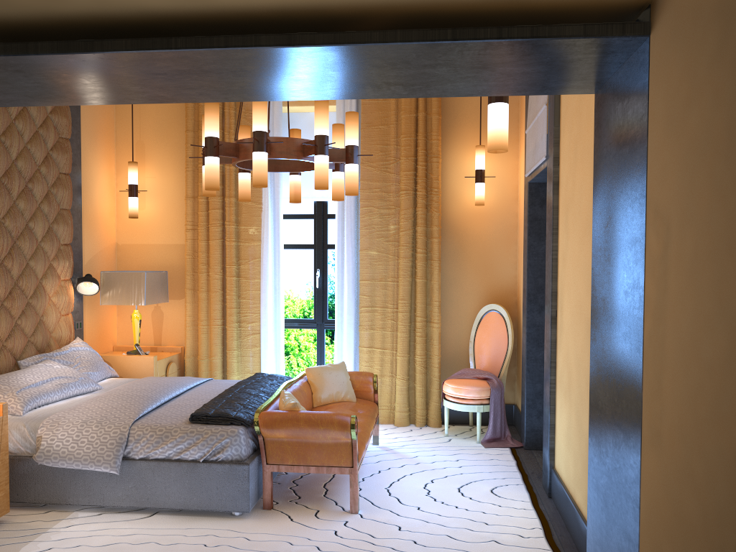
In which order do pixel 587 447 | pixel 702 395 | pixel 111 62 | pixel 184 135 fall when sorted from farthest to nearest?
pixel 184 135
pixel 587 447
pixel 111 62
pixel 702 395

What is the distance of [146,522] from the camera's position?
3.66m

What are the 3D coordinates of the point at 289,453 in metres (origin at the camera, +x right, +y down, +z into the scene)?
(-0.47, 0.99, 3.84)

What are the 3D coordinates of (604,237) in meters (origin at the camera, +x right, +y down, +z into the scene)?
(0.79, -0.17, 2.12)

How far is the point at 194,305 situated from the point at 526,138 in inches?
133

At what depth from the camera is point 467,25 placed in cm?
186

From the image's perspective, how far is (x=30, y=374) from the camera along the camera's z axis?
14.6ft

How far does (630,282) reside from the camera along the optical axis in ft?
6.03

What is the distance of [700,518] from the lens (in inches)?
53.3

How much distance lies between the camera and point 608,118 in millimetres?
2086

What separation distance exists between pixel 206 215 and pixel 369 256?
62.3 inches

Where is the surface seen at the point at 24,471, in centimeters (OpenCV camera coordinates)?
(-206, 109, 383)

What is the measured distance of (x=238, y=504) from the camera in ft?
12.2

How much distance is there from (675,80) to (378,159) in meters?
4.44

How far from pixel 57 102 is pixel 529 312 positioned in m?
3.78

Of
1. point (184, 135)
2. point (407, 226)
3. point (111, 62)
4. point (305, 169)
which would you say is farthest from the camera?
point (184, 135)

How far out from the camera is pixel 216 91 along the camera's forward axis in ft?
7.40

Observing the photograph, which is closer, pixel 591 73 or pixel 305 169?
pixel 591 73

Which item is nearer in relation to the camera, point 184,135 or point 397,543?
point 397,543

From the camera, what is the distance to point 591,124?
3.22 metres

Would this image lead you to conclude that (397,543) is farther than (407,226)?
No

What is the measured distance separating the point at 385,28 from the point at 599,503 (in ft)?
5.54

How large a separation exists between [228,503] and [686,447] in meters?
2.89
